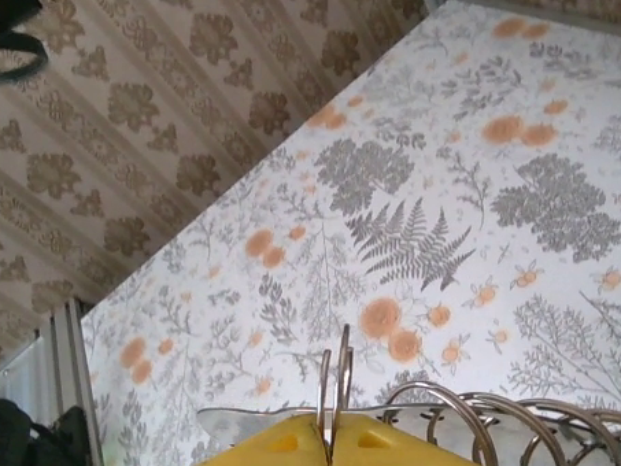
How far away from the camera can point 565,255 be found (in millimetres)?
431

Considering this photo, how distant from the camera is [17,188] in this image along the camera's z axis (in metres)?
0.71

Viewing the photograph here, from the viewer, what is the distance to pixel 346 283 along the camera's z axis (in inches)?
21.26

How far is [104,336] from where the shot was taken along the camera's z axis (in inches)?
27.85

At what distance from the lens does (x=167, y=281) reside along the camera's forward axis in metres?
0.71

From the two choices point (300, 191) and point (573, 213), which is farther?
point (300, 191)

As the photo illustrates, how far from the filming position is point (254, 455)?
0.07 m

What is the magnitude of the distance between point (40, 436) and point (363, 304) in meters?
0.35

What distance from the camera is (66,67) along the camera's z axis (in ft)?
2.19

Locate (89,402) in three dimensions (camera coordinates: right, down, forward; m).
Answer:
(-0.263, 0.202, 0.637)

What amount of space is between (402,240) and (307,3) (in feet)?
1.34

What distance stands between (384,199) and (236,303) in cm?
20.3

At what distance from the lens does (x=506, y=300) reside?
1.426 feet

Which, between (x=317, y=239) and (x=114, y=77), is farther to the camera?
(x=114, y=77)

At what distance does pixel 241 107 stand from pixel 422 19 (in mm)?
321

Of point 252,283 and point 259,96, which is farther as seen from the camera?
point 259,96

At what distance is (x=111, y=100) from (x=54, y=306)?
0.33 meters

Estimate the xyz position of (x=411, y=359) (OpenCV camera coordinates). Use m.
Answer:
(0.085, 0.106, 0.447)

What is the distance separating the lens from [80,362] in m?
0.70

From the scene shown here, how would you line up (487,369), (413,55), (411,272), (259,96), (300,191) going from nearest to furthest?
(487,369), (411,272), (300,191), (413,55), (259,96)

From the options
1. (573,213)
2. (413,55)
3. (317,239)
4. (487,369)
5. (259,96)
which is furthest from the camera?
(259,96)

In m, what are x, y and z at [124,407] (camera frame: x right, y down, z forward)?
(-0.209, 0.197, 0.601)

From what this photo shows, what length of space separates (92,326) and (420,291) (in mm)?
478
